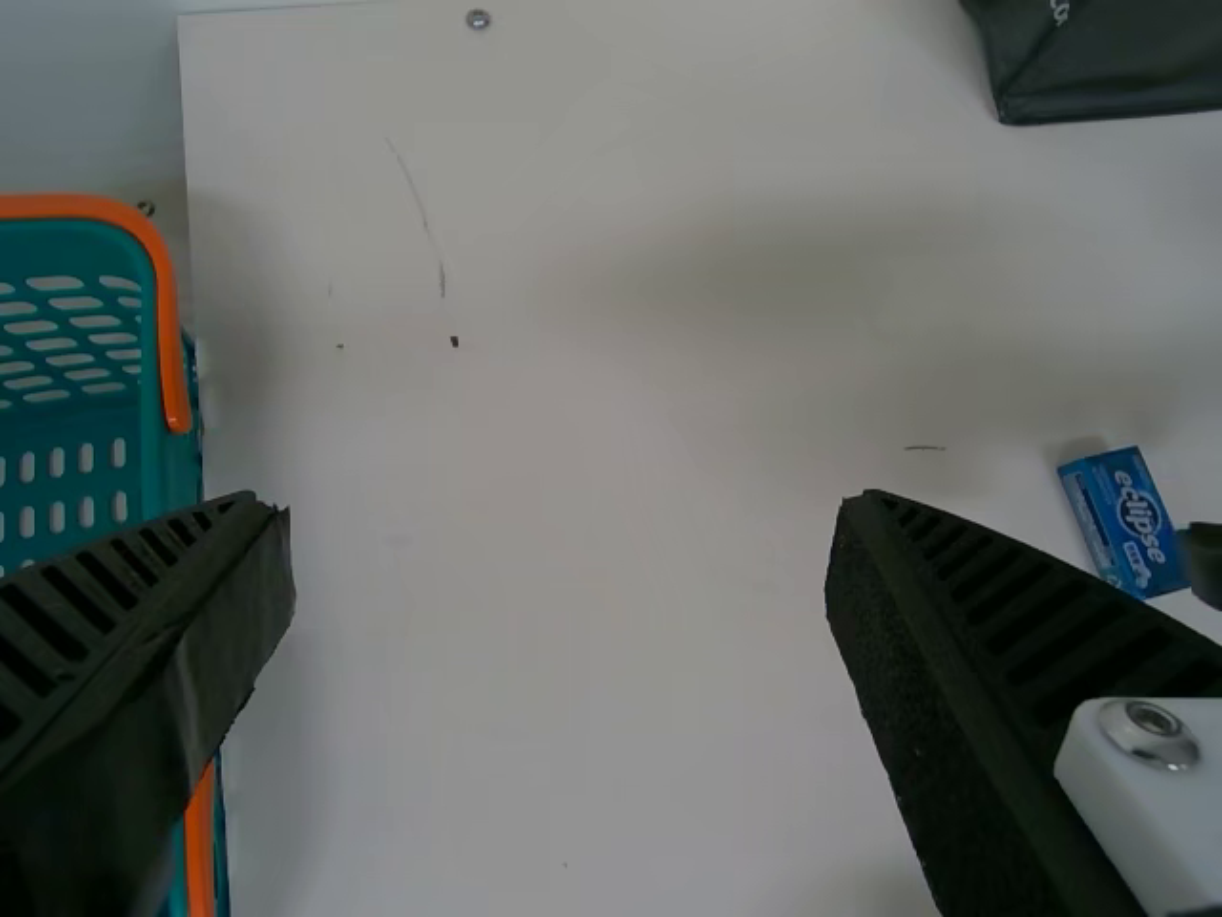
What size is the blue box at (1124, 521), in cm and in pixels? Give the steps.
Actual size: about 7.4 cm
Opposite edges: (1097, 455), (1154, 595)
Size in the image = sqrt((1154 - 1097)^2 + (595 - 455)^2) = 151 px
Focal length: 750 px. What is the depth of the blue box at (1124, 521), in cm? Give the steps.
Distance from the camera = focal length * actual size / size in the image = 750 * 7.4 / 151 = 36.8 cm
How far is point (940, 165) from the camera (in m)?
0.451
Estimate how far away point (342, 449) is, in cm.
37.1
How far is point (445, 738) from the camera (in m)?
0.339
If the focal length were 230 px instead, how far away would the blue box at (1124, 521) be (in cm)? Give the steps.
Distance from the camera = focal length * actual size / size in the image = 230 * 7.4 / 151 = 11.3 cm
